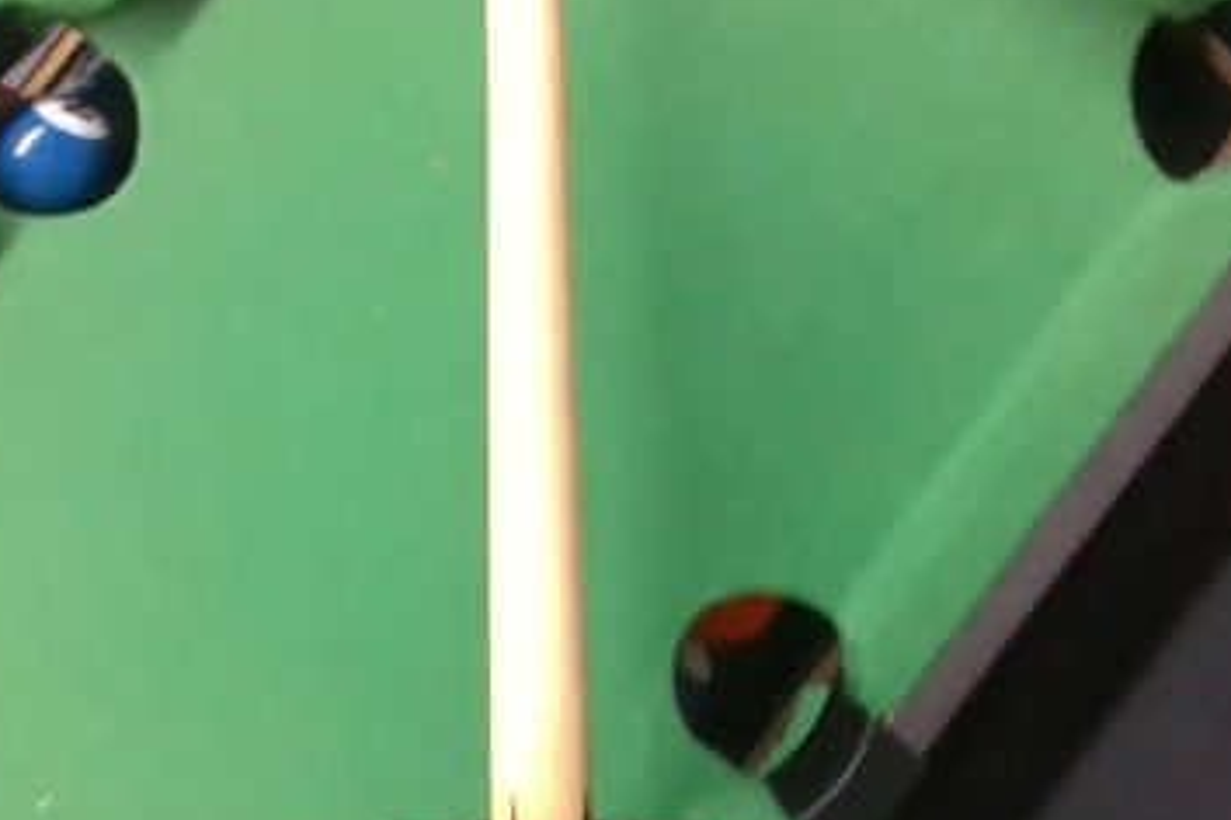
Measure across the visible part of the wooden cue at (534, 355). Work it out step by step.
Actual size ≈ 1.1 cm
Edge pixels: (490, 356), (576, 355)
Apparent size = sqrt((576 - 490)^2 + (356 - 355)^2) = 86 px
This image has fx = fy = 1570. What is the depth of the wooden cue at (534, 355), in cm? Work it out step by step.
Distance = focal length * actual size / apparent size = 1570 * 1.1 / 86 = 20.1 cm
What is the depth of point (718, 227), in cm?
30.7
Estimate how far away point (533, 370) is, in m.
0.19
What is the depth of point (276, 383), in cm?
30.1
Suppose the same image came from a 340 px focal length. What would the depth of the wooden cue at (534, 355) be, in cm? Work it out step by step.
Distance = focal length * actual size / apparent size = 340 * 1.1 / 86 = 4.3 cm
